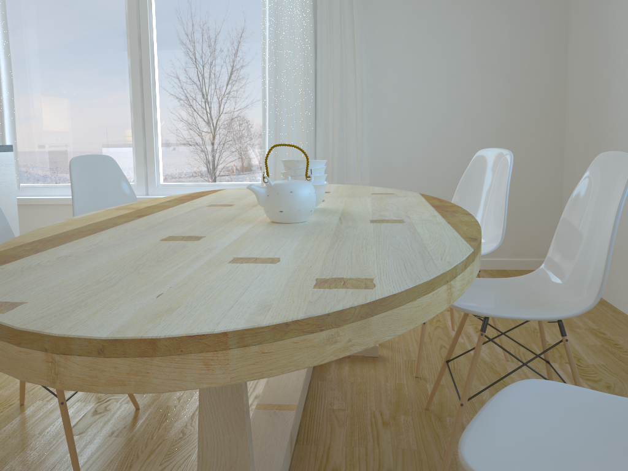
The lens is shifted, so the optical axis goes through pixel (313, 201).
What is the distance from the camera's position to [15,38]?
4.19 metres

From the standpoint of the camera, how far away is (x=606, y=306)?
304 cm

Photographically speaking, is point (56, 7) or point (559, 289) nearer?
point (559, 289)

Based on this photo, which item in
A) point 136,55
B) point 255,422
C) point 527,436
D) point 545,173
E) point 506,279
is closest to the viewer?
point 527,436

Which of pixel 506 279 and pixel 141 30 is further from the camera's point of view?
pixel 141 30

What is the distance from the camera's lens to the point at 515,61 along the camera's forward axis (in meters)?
3.76

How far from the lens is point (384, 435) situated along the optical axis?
1745 millimetres

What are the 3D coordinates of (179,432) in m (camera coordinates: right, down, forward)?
(-0.44, 0.76, 1.78)

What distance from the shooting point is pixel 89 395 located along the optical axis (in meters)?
2.06

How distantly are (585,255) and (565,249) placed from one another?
12cm

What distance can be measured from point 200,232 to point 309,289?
1.95 ft

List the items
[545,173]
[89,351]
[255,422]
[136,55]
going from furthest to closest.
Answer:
1. [136,55]
2. [545,173]
3. [255,422]
4. [89,351]

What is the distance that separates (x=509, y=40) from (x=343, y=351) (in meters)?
3.56

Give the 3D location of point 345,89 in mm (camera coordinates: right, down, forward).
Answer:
(223, -791, 3835)

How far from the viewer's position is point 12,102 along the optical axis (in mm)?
4128

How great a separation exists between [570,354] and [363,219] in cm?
69

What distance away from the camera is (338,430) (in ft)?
5.83

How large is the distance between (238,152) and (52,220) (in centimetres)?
156

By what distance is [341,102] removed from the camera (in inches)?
151

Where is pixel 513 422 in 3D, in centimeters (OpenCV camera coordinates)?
(34, 38, 92)

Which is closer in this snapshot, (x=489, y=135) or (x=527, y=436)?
(x=527, y=436)

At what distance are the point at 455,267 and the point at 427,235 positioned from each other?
293 millimetres

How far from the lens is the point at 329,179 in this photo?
388cm
